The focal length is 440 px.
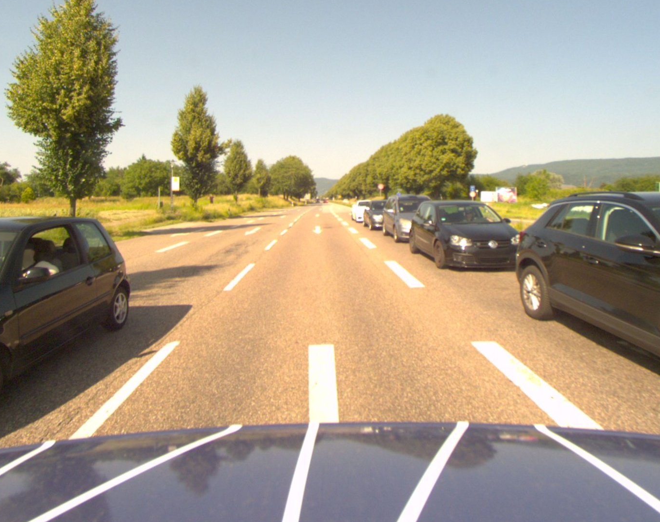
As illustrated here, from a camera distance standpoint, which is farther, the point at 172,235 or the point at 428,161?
the point at 428,161

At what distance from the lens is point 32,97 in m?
15.8

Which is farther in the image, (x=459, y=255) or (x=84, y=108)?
(x=84, y=108)

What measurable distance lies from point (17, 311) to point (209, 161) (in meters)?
34.8

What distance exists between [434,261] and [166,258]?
778 cm

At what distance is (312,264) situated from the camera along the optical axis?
1110cm

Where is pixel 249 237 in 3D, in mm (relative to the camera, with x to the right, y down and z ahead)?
(-3479, -1064, 19057)

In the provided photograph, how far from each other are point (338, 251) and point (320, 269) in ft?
10.8

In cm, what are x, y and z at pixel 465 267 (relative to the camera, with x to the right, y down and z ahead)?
(265, 8, 880)

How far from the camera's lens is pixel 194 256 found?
13.0 metres

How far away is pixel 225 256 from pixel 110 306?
7.82 m

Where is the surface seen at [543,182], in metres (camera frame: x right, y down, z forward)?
(38.80, -14.39, 80.04)

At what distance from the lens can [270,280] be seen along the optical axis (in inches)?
362

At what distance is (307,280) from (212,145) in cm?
3122

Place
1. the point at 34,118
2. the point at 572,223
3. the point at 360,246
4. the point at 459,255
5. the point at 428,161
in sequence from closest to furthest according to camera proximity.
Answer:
1. the point at 572,223
2. the point at 459,255
3. the point at 360,246
4. the point at 34,118
5. the point at 428,161

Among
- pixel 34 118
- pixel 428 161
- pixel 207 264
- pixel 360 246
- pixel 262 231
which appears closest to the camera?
pixel 207 264

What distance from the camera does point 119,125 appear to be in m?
19.7

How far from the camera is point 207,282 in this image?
9211mm

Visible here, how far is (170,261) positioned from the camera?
1213 cm

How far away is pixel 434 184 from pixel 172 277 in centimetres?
7041

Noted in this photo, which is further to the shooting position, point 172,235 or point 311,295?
point 172,235

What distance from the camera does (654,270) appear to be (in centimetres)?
348

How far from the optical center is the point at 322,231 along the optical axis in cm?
2138
